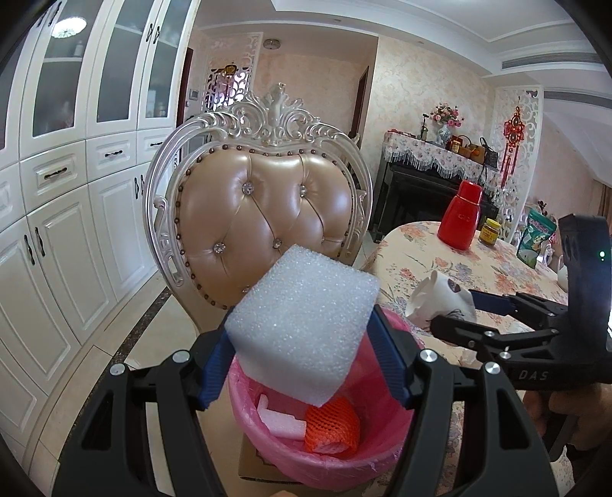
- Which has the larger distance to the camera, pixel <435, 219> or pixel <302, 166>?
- Pixel <435, 219> sits farther back.
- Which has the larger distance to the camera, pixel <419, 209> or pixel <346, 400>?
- Pixel <419, 209> sits farther back.
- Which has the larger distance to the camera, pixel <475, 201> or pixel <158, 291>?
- Pixel <158, 291> sits farther back.
